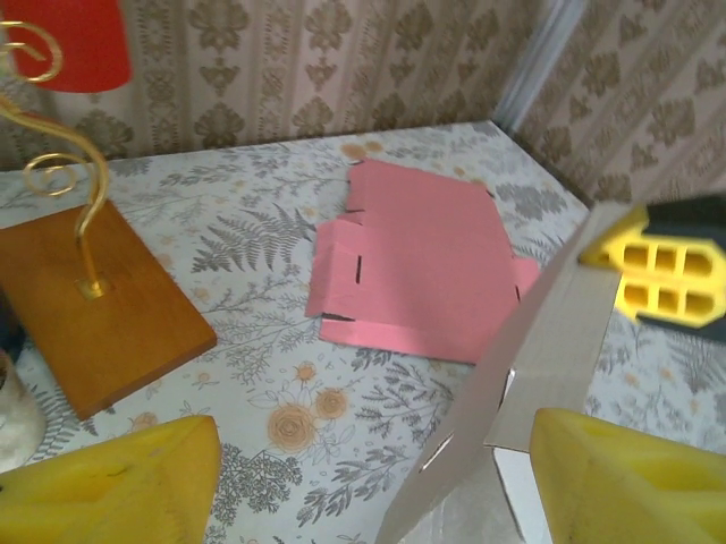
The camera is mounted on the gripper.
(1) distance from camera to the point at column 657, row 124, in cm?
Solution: 67.5
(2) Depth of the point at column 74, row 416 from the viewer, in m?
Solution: 0.342
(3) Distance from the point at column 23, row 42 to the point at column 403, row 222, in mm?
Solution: 386
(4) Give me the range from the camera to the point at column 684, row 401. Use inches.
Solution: 20.1
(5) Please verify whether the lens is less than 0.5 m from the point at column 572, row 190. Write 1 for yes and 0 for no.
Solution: 0
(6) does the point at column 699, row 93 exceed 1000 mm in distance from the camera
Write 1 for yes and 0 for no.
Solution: 0
